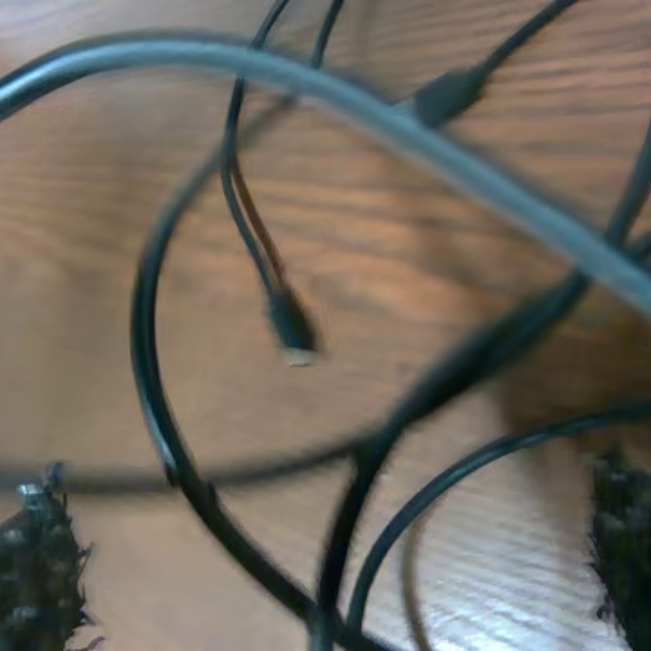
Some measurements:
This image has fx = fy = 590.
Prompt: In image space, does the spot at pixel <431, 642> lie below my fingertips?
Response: Yes.

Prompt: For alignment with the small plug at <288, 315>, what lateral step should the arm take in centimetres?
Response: The left/right displacement of the small plug at <288, 315> relative to the tool tip is 1.0cm left.

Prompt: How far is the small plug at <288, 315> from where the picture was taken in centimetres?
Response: From the viewpoint of this photo, the small plug at <288, 315> is 22.2cm away.

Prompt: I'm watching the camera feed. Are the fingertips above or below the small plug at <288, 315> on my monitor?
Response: In the 2D image, the fingertips are below the small plug at <288, 315>.

